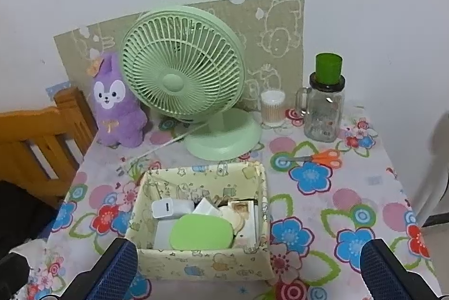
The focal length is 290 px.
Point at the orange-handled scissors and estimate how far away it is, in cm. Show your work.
Location: (327, 158)
Endpoints: (288, 159), (340, 159)
Size in the image = 340 - 288 = 52 px
Real size ≈ 10.9 cm
Distance from the camera = focal length · real size / size in the image = 290 · 10.9 / 52 = 60.8 cm
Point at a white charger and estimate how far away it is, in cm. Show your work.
Location: (167, 207)
Endpoints: (151, 208), (194, 208)
Size in the image = 194 - 151 = 43 px
Real size ≈ 7.2 cm
Distance from the camera = focal length · real size / size in the image = 290 · 7.2 / 43 = 48.6 cm
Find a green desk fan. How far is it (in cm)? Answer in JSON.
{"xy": [183, 66], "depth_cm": 41.1}
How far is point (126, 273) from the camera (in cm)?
10.0
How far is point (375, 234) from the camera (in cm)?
44.7
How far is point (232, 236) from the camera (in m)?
0.411
